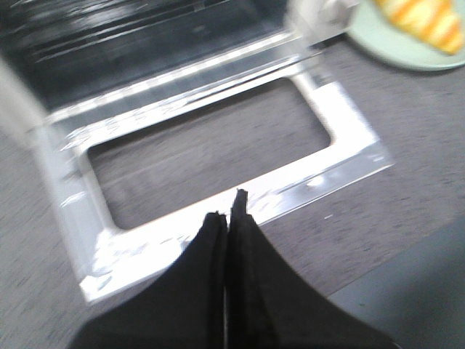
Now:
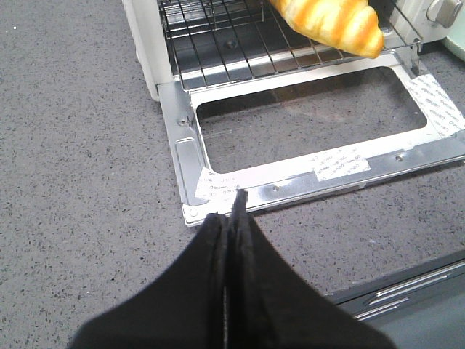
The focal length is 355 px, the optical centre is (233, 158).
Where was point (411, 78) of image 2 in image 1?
[315, 88]
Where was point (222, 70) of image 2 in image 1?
[110, 99]
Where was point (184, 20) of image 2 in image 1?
[55, 35]
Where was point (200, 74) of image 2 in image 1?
[81, 110]
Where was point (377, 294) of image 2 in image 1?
hidden
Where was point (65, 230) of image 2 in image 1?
out of view
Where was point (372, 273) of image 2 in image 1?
hidden
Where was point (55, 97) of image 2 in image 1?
out of view
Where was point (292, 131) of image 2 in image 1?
[202, 158]
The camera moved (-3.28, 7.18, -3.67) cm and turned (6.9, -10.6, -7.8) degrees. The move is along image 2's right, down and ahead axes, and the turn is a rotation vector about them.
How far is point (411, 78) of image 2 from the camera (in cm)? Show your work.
In image 1: (315, 88)
Lens distortion: small
Corrected for the turn = (315, 88) rotated by (-6.9, 10.6, 7.8) degrees = (393, 145)
Disparity in y = 145 - 78 = 67 px
Pixels from centre = 145 - 158 = -13 px
Depth = (focal length × move down - pixels from centre × move ahead) / disparity = (355 × 7.18 - (-13) × (-3.67)) / 67 = (2548.9 - 47.71) / 67 = 2501.19 / 67 = 37.3 cm
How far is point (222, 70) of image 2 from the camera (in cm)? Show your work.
In image 1: (110, 99)
Lens distortion: small
Corrected for the turn = (110, 99) rotated by (-6.9, 10.6, 7.8) degrees = (187, 133)
Disparity in y = 133 - 70 = 63 px
Pixels from centre = 133 - 158 = -25 px
Depth = (focal length × move down - pixels from centre × move ahead) / disparity = (355 × 7.18 - (-25) × (-3.67)) / 63 = (2548.9 - 91.75) / 63 = 2457.15 / 63 = 39.0 cm
